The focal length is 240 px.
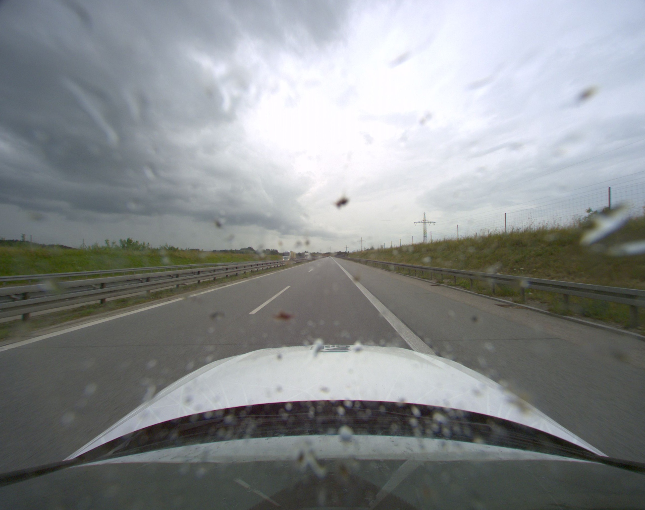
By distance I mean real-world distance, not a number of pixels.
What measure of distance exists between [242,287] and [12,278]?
16782mm

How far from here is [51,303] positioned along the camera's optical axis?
6.13 metres

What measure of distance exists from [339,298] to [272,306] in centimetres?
242

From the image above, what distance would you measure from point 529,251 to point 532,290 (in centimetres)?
370

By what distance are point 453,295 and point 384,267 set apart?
55.7 ft

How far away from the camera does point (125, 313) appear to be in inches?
277

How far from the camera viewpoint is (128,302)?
8641 millimetres

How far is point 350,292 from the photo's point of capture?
10.1 metres

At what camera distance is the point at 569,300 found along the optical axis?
6595 mm

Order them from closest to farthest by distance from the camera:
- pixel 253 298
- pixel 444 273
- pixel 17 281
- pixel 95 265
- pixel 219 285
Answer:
pixel 253 298
pixel 444 273
pixel 219 285
pixel 17 281
pixel 95 265

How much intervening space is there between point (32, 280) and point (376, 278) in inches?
968

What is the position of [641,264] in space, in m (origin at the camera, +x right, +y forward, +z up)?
(8.43, 6.48, -0.28)

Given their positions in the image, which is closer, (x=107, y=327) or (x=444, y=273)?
(x=107, y=327)

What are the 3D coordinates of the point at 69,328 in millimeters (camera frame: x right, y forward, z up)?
(-5971, 5588, -1703)

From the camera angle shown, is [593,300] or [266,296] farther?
[266,296]

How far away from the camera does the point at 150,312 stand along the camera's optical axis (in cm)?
701

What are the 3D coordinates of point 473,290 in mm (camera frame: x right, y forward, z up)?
(5893, 9725, -1477)

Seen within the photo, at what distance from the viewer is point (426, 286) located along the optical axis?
11.5m

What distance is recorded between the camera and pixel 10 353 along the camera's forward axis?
402cm

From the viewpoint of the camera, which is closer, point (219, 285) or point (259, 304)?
point (259, 304)

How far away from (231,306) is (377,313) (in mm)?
4579

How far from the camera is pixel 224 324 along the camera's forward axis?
5.55 m

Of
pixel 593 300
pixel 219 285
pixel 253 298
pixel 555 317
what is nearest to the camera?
pixel 593 300
